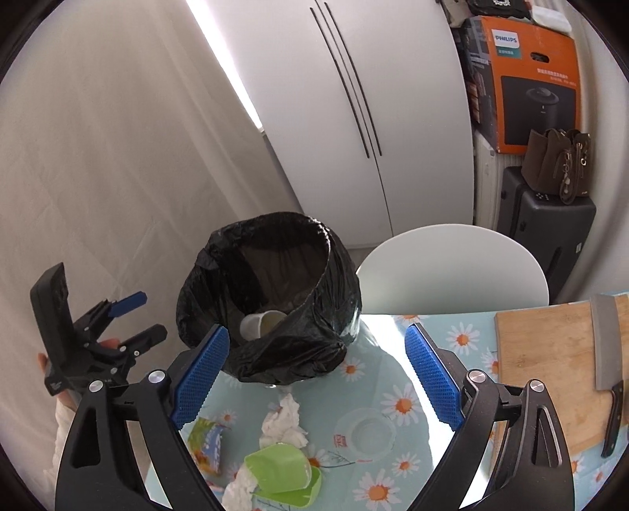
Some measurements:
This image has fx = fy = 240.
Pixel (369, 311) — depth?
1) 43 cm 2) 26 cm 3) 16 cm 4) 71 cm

1

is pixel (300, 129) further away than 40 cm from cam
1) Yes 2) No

1

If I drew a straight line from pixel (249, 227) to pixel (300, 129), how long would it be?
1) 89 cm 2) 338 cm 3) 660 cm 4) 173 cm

1

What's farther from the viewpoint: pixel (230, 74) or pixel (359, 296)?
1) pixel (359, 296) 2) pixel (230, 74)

2

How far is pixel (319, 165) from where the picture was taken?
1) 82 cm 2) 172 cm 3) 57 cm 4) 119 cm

4

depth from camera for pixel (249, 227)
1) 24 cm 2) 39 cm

2

